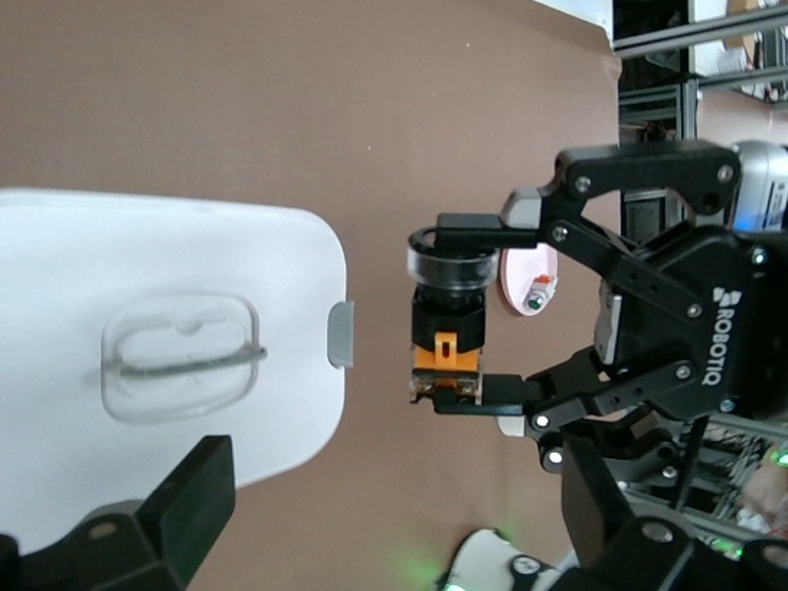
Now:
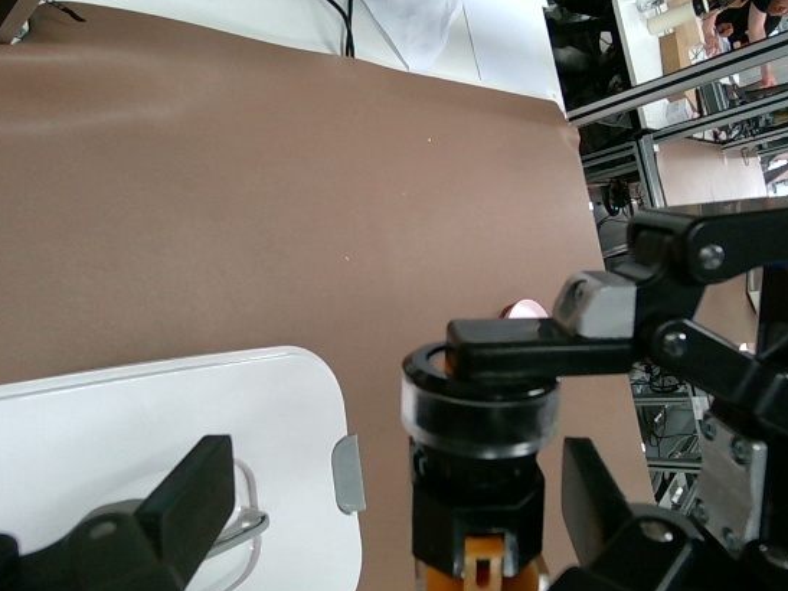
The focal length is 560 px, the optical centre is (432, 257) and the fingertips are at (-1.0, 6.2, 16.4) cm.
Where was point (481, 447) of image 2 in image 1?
[448, 283]
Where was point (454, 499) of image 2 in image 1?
[432, 310]
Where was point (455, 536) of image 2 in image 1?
[432, 330]
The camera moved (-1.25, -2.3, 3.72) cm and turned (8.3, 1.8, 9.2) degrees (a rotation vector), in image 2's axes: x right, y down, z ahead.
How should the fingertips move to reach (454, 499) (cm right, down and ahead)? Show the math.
Match in image 1: (432, 310)
Lens distortion: small
Without the rotation = (432, 310) rotated by (-8.3, -1.8, -9.2) degrees = (430, 394)
Shift in y = 394 - 499 = -105 px
Pixels from centre = 394 - 257 = 137 px
Depth = (focal length * move down - pixels from centre * move ahead) / shift = (560 * (-2.3) - 137 * 3.72) / (-105) = (-1288 - 509.64) / (-105) = -1797.64 / (-105) = 17.1 cm
Right of the camera = (x - centre x) * depth / focal length = (454 - 432) * 17.1 / 560 = 0.7 cm
Down from the camera = (y - centre y) * depth / focal length = (499 - 257) * 17.1 / 560 = 7.4 cm
From the fingertips = (right, down, depth) - fingertips = (0.7, 7.4, 17.1) - (-1.0, 6.2, 16.4) = (1.7, 1.2, 0.7) cm
Between the fingers? maybe
